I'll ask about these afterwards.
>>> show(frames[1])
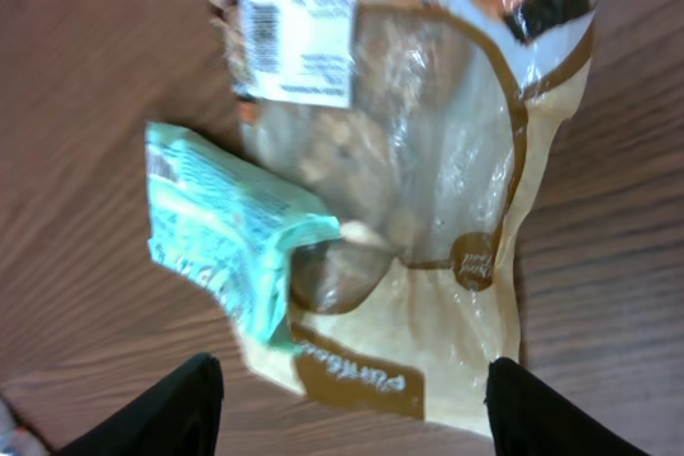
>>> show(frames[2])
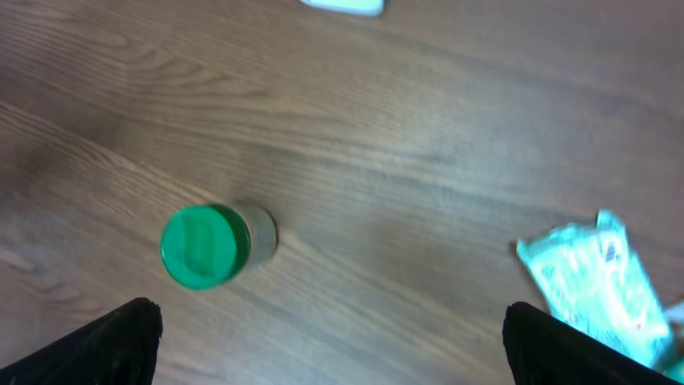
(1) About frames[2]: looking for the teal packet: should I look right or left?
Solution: Right
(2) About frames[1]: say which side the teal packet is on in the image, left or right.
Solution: Left
